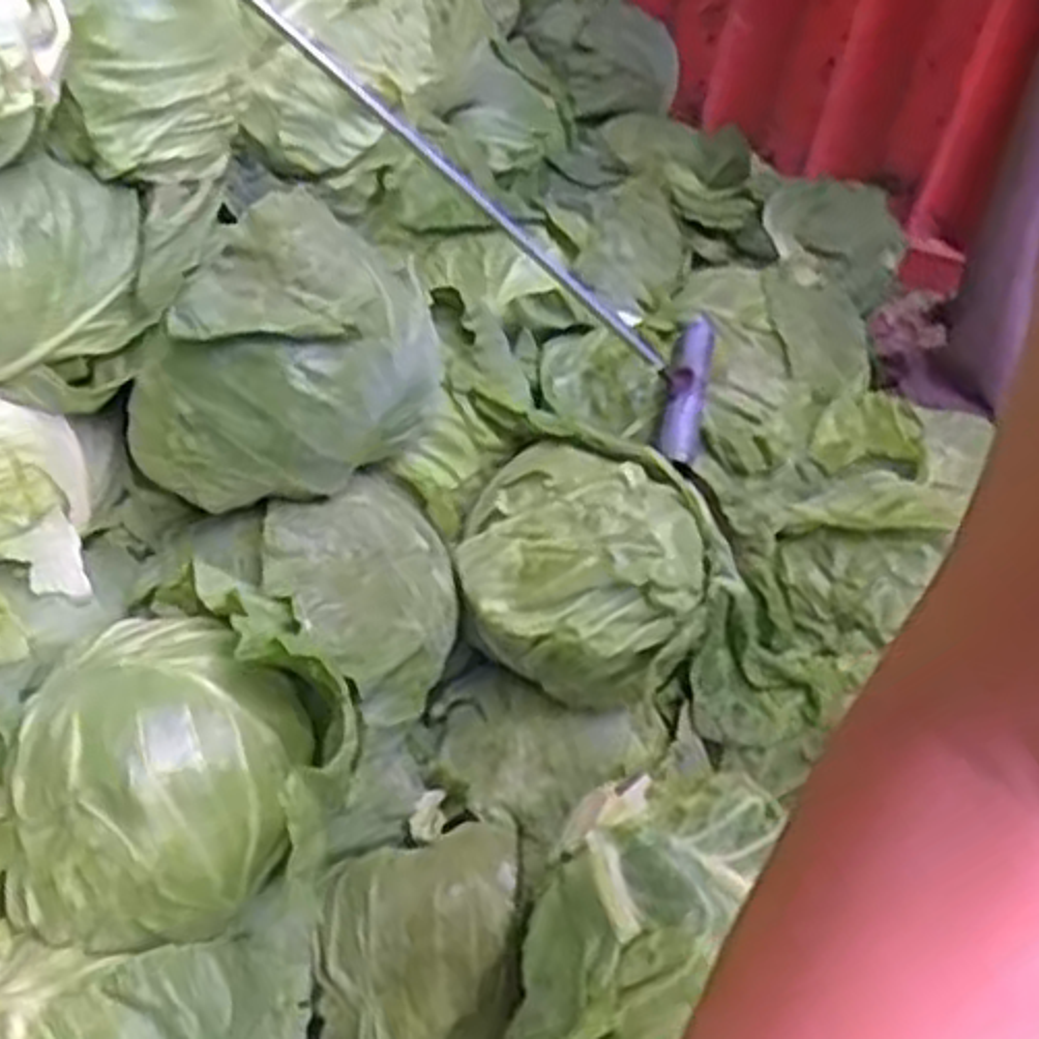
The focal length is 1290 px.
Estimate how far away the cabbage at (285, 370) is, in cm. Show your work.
Opposite edges: (384, 252), (190, 504)
True size ~ 19.0 cm
Size in pixels = sqrt((384 - 190)**2 + (504 - 252)**2) = 318 px
Depth = focal length * true size / size in pixels = 1290 * 19.0 / 318 = 77.1 cm
